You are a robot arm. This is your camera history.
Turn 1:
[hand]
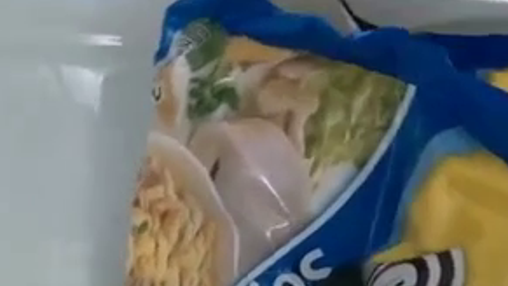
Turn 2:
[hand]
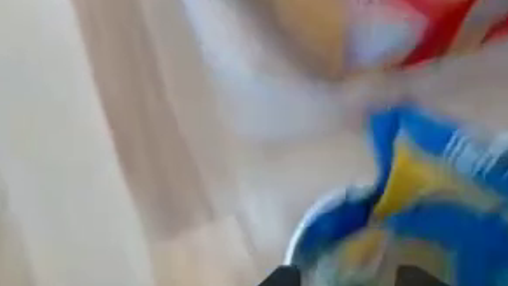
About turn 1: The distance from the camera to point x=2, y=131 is 17.6 cm.
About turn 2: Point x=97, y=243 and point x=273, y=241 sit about 7.0 cm from each other.
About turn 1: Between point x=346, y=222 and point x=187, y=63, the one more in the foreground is point x=346, y=222.
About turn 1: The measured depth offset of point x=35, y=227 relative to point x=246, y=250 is 7.2 cm.
